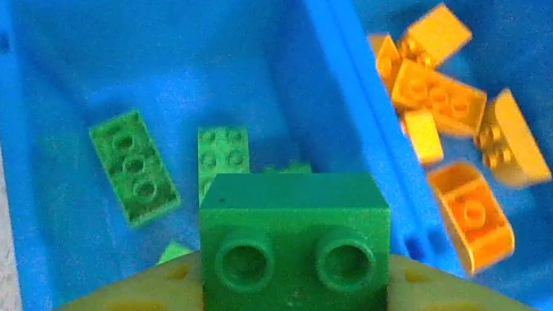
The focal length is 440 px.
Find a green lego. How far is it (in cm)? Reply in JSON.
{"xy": [295, 245], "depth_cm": 7.0}
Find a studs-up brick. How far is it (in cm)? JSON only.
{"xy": [505, 140], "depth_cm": 29.2}
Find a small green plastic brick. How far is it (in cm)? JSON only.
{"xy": [143, 186], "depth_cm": 26.2}
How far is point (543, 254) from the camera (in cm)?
29.8
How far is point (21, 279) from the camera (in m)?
0.158
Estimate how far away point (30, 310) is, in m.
0.155
